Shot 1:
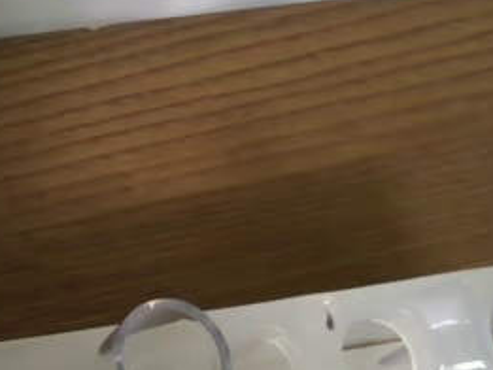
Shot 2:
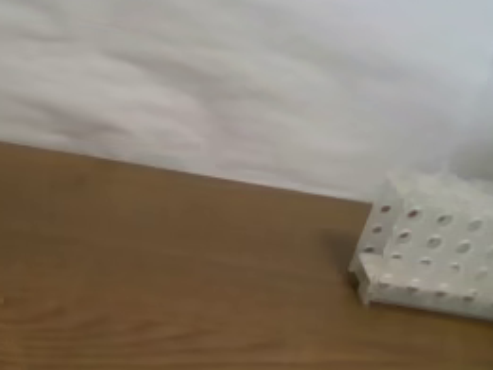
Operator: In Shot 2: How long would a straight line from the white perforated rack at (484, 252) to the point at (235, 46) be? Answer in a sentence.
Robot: The direct distance between the white perforated rack at (484, 252) and the point at (235, 46) works out to 27.4 cm.
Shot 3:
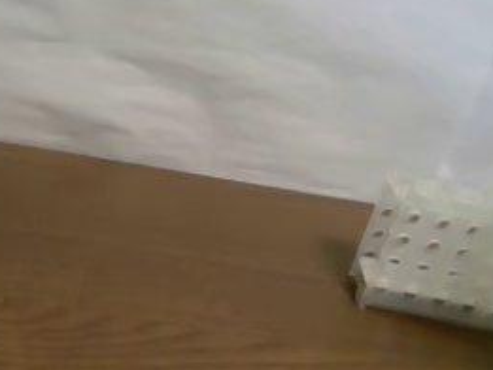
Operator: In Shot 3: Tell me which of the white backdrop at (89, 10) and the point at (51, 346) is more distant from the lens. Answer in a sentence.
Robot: In terms of distance to the camera, between the white backdrop at (89, 10) and the point at (51, 346) the larger belongs to the white backdrop at (89, 10).
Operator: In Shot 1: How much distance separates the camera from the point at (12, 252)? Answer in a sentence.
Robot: As far as I can tell, the point at (12, 252) is 19.9 cm from the camera.
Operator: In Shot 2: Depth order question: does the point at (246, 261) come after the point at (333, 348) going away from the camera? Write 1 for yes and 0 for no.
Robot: 1
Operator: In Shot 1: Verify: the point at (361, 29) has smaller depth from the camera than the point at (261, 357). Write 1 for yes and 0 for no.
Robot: 0
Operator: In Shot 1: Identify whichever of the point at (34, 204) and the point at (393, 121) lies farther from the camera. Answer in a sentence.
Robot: Checking the point at (34, 204) against the point at (393, 121), the farther from the camera turns out to be the point at (393, 121).
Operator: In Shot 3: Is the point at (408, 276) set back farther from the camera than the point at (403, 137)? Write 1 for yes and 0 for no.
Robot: 0
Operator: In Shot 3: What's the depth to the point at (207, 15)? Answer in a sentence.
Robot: The point at (207, 15) lies at roughly 57.3 cm from the camera.
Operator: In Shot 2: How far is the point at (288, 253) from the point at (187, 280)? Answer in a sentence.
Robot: The direct distance between the point at (288, 253) and the point at (187, 280) works out to 10.9 cm.
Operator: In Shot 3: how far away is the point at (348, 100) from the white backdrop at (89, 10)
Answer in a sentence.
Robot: The real-world distance between the white backdrop at (89, 10) and the point at (348, 100) is approximately 25.9 cm.
